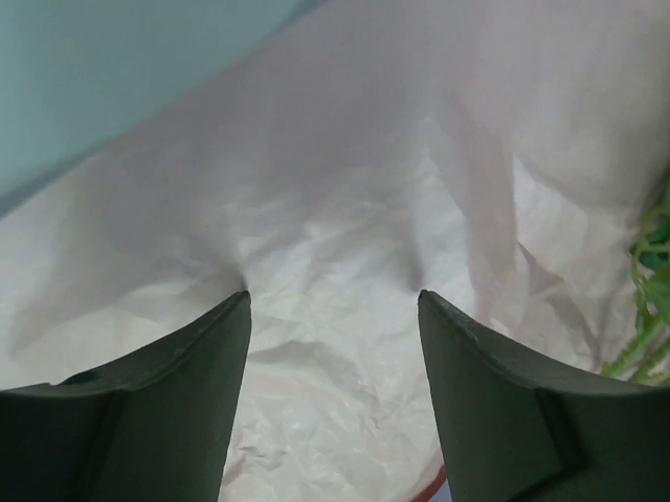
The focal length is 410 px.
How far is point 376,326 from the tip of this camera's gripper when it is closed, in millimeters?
34

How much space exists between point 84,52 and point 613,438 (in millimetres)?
130

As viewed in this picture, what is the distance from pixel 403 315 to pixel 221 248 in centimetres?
8.2

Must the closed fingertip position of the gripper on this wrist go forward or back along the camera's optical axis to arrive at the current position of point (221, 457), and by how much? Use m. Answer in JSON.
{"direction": "back", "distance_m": 0.035}

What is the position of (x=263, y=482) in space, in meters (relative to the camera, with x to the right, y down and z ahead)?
(-0.040, 0.121, 0.215)

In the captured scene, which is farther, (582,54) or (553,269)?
(553,269)

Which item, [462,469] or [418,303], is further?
[418,303]

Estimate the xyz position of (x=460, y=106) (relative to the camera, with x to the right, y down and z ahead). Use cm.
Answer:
(3.8, -4.7, 12.9)

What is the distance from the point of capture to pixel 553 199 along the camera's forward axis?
15.8 cm

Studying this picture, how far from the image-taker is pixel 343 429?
0.208m

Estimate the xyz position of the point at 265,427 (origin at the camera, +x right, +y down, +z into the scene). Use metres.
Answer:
(-0.034, 0.081, 0.191)

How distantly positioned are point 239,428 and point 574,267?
0.168 m

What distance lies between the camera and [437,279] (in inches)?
6.61

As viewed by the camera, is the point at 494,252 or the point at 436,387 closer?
the point at 436,387

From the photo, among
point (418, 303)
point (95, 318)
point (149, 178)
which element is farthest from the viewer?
point (418, 303)

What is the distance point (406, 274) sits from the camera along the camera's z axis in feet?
0.539

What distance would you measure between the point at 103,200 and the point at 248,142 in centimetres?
4.5

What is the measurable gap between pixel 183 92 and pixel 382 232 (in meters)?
0.081

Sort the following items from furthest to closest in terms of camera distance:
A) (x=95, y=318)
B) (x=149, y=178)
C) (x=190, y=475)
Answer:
1. (x=95, y=318)
2. (x=149, y=178)
3. (x=190, y=475)

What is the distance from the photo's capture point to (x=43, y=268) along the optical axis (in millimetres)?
124

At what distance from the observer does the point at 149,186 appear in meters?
0.119

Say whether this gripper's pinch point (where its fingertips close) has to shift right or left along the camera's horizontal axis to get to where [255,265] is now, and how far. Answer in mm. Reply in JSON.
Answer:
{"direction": "left", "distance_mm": 27}

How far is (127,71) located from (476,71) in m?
0.099

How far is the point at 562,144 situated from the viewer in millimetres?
144

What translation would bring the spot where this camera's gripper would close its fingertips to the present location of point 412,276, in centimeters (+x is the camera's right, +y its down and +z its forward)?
(3.2, -0.9, 1.6)

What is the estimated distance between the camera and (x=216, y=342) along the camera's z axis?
0.355 ft

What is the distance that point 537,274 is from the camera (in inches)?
7.08
